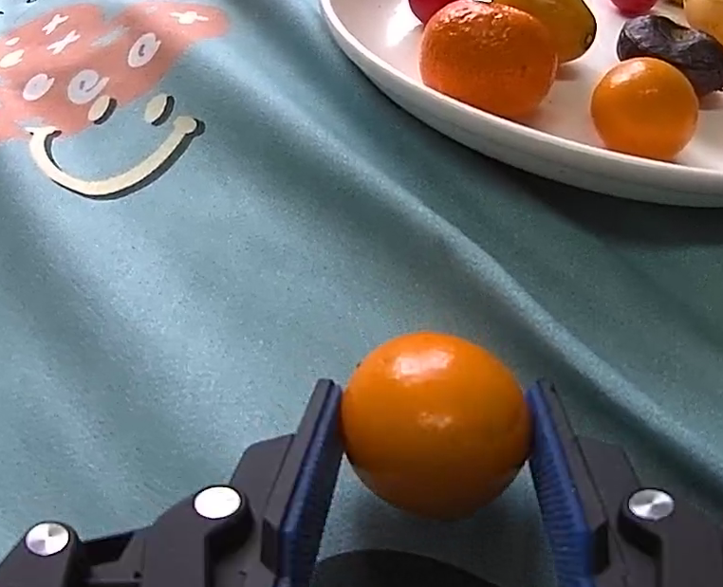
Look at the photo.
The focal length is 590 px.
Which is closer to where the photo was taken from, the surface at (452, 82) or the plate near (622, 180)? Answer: The plate near (622, 180)
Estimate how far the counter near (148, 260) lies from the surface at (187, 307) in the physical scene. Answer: ~2.4 centimeters
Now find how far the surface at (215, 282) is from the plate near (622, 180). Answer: ~11.7 centimeters
